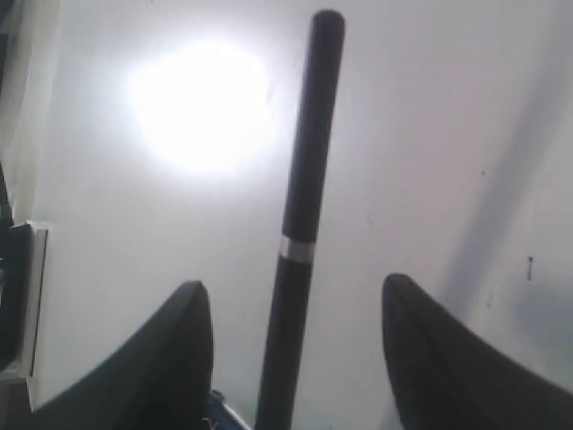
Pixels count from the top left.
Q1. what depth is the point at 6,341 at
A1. I'd say 776 mm.

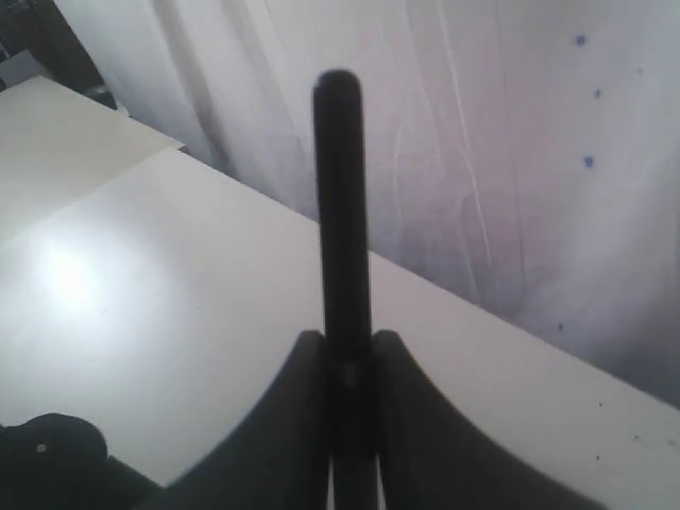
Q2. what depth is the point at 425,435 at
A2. I'd say 76 mm.

